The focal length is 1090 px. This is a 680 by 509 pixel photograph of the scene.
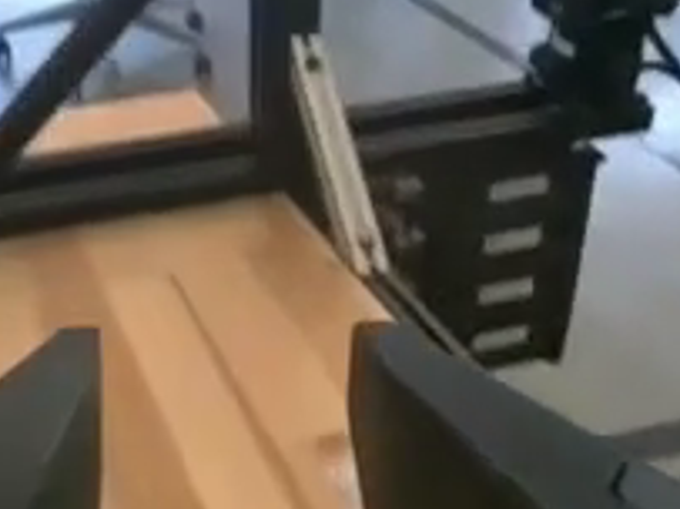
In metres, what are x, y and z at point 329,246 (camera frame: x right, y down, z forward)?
(-0.009, -0.006, 0.670)

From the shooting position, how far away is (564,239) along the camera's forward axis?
829 mm

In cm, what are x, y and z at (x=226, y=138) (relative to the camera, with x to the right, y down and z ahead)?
(-7.9, -7.9, 73.6)

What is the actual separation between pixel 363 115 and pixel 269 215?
0.434 feet

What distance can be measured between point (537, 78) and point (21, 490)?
79.7 cm

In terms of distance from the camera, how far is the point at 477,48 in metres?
3.362

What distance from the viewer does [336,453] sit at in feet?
1.665

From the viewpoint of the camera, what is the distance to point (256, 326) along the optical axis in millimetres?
591

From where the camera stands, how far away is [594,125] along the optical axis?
797 millimetres

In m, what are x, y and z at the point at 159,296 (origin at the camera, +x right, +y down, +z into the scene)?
(-0.104, 0.024, 0.611)

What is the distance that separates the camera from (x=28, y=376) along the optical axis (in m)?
0.089

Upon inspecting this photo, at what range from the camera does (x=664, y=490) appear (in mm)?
77

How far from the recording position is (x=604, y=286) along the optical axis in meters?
2.272

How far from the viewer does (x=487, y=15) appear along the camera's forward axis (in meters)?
3.640
